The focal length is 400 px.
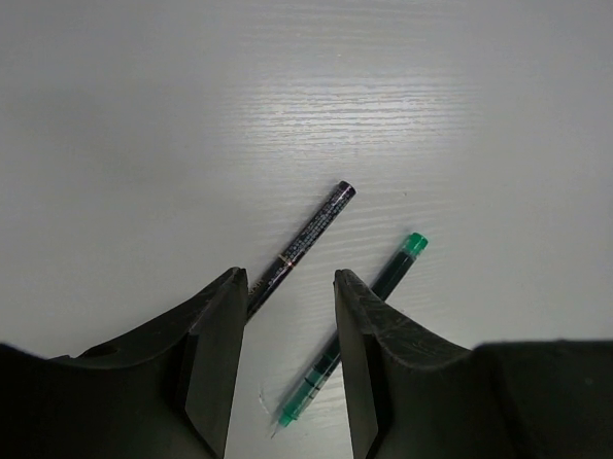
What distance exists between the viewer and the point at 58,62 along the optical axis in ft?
0.585

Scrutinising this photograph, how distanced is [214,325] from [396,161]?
14.5 cm

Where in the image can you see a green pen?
(379, 288)

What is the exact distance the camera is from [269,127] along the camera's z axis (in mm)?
197

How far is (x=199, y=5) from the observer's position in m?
0.191

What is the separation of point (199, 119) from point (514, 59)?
17.6cm

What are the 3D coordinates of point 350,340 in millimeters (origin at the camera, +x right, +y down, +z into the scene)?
(11, 27, 98)

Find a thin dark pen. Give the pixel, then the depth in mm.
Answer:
(312, 232), 196 mm

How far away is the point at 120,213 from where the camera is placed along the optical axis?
0.599 ft

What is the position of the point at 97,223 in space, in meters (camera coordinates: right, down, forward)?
(-0.094, -0.003, 0.181)

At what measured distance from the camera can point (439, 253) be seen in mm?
214

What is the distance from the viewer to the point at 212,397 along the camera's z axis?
9.5 cm

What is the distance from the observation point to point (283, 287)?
0.197 m

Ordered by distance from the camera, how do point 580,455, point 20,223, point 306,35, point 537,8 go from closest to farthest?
point 580,455
point 20,223
point 306,35
point 537,8

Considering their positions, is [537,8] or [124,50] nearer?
[124,50]

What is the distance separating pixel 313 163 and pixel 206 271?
0.074m

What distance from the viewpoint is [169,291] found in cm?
18.7

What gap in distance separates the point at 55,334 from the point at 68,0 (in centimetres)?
15.0
